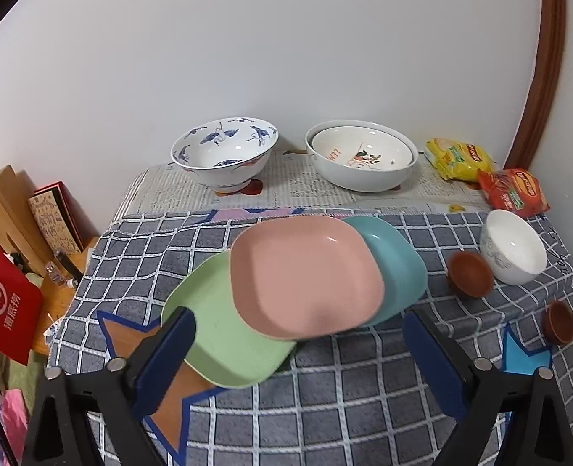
Checking: how far is point [485, 75] from my camera right now? Reply in plain English. Close to 15.2 inches.
Depth of the pink plate @ [304, 273] from the viewer? Reply in plain English. Around 10.8 inches.
Now find how far point [233, 83] is from point [98, 288]. Reply in plain English. Straight line: 16.4 inches.
checking depth order, point [211, 439] or point [373, 187] nearer the camera? Reply in plain English. It's point [211, 439].
i need the depth for point [180, 411]
Reply in plain English. I'd estimate 7.8 inches.
Along the viewing direction, how far away is point [233, 83]? Reply in plain English. Point [233, 83] sits about 16.8 inches away.
From this vantage point, how far off is point [98, 288]? Reply in plain English. 11.5 inches.
